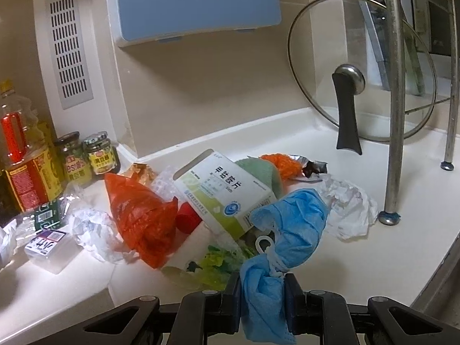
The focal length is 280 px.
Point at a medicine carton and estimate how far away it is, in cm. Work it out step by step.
Position in the image: (225, 192)
Edge pixels: (199, 216), (241, 167)
Span in pixels = √((241 - 199)² + (216 - 167)²) = 65 px
Actual span ≈ 7.4 cm
Depth = focal length × actual span / span in pixels = 280 × 7.4 / 65 = 31.9 cm
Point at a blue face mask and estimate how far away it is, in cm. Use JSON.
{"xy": [294, 222], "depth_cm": 14.1}
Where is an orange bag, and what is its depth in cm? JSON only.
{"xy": [141, 215], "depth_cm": 30.4}
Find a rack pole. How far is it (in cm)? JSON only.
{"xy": [396, 100], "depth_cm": 26.0}
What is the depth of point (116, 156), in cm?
60.1
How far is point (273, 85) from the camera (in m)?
0.596
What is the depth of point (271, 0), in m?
0.427
